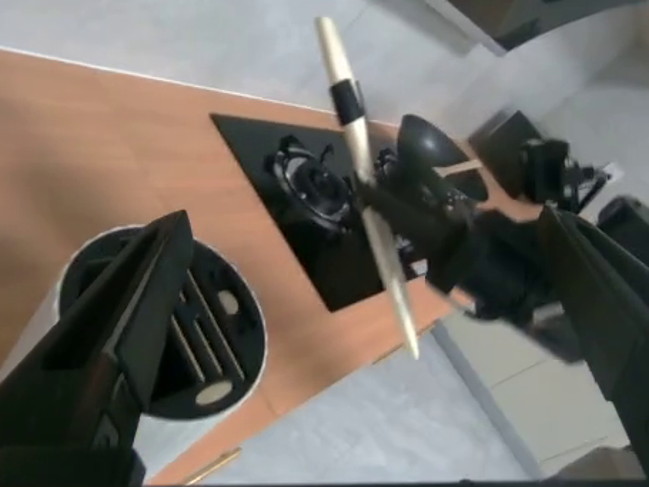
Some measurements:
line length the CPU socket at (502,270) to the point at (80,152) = Not in the image.
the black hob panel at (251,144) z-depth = 871mm.
